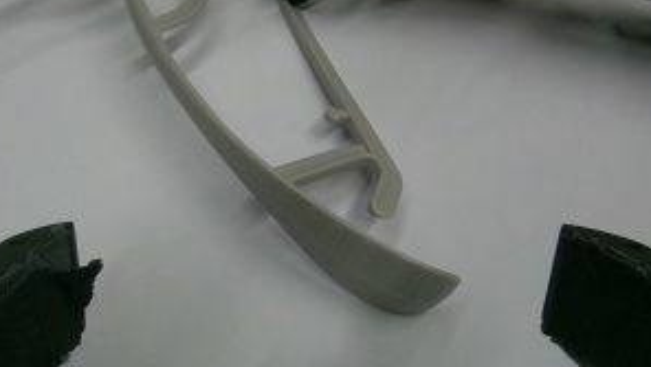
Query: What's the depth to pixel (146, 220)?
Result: 0.184 m.
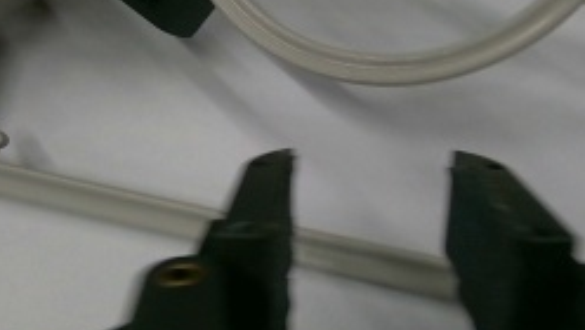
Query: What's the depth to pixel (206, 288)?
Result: 0.070 m.
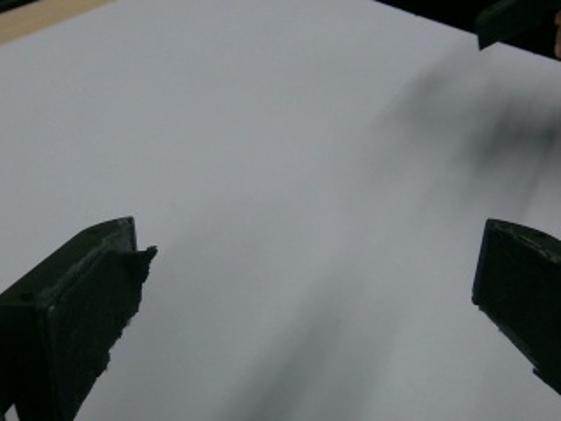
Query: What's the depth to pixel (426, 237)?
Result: 0.235 m.
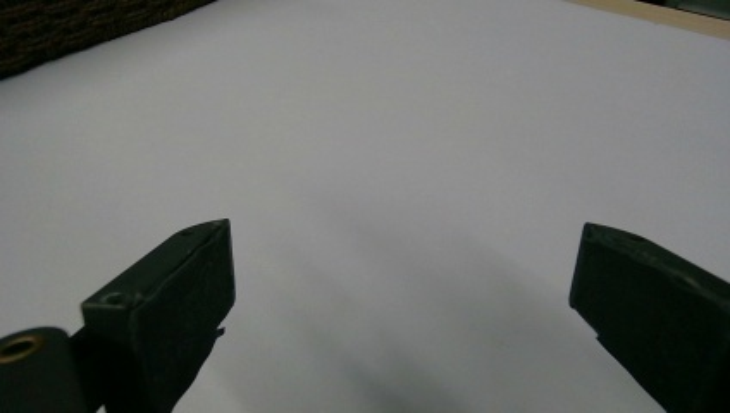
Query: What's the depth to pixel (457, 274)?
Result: 0.173 m.
